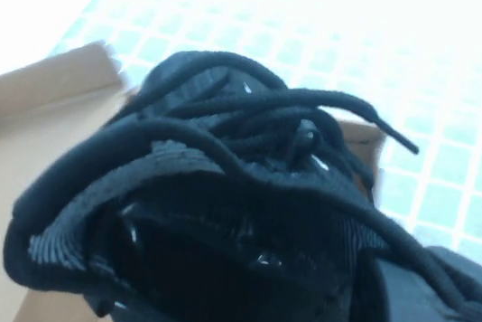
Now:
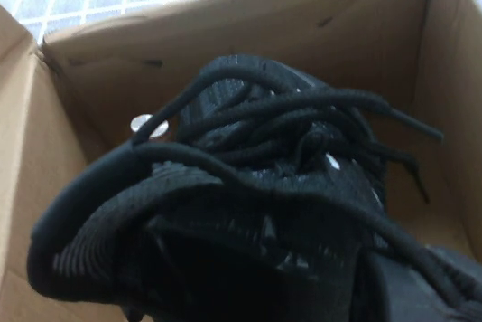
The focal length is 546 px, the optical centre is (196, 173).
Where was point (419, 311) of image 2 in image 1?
on the gripper
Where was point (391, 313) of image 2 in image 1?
on the gripper
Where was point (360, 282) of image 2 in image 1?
on the gripper
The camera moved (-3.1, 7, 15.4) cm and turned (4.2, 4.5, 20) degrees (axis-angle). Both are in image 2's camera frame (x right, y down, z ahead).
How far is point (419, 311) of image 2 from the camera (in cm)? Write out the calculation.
Same point in image 1: it moves with the camera, so can't triangulate
Depth ~ 8.1 cm
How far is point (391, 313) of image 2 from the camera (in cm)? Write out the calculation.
Same point in image 1: it moves with the camera, so can't triangulate
Depth ~ 8.3 cm
